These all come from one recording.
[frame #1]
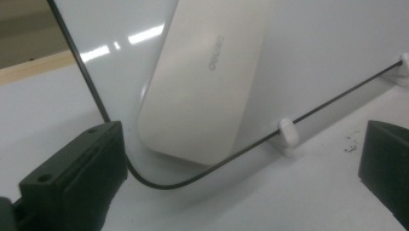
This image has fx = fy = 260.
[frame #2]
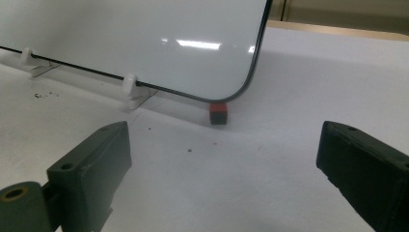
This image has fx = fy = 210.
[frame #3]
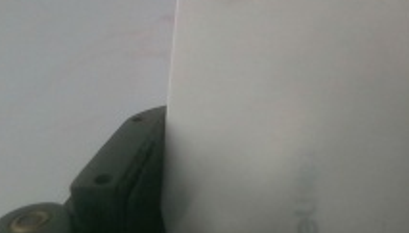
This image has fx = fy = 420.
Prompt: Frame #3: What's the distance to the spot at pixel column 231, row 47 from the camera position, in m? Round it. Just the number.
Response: 0.10

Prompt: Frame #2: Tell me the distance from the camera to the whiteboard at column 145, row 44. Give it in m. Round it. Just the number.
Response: 0.20

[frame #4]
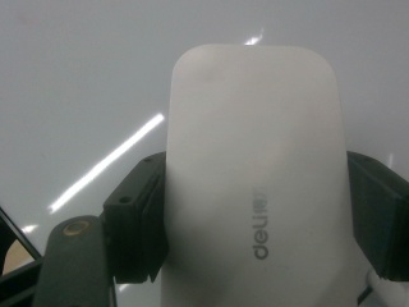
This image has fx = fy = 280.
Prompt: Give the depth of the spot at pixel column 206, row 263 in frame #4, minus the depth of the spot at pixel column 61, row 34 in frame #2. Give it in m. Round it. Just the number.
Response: -0.15

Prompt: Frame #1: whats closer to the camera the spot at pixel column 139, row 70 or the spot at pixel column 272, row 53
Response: spot at pixel column 139, row 70

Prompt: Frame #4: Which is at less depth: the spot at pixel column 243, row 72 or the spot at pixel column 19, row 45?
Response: spot at pixel column 243, row 72

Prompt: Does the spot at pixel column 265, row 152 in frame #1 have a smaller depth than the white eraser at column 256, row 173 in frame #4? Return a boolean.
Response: false

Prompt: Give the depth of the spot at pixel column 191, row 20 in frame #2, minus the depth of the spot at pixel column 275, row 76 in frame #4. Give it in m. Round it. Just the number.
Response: 0.08

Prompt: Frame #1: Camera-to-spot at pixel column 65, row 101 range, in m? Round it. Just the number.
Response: 0.30

